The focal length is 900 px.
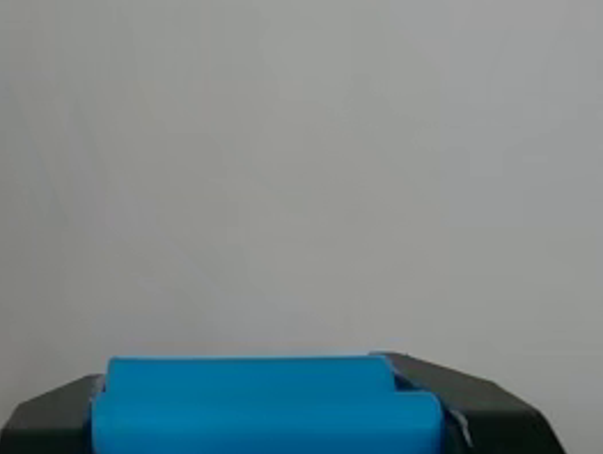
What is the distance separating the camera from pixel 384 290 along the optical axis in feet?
0.394

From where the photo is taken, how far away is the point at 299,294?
0.389 feet

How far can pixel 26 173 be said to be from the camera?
5.07 inches

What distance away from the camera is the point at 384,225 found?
0.127 m

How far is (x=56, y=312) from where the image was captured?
11.3 cm

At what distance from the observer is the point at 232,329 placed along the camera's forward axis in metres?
0.114

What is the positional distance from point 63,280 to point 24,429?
4.7 centimetres

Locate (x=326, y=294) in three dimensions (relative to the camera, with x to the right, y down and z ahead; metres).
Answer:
(0.003, 0.009, 0.119)

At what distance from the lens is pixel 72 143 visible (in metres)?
0.134

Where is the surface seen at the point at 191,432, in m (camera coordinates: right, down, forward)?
(-0.009, 0.017, 0.072)

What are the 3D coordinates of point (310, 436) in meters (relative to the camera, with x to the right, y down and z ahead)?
(0.001, 0.017, 0.073)

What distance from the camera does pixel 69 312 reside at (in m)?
0.113

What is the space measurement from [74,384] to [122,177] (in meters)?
0.050

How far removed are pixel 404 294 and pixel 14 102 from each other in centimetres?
6.7

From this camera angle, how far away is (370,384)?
0.079 m
